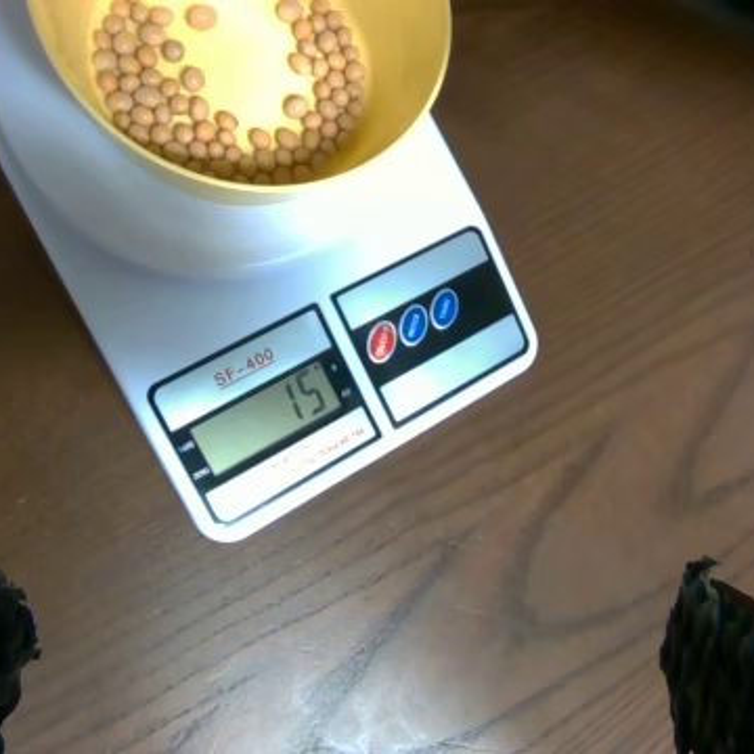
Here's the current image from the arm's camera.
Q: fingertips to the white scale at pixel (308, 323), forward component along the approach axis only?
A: 15.7 cm
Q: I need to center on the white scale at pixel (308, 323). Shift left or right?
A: Left
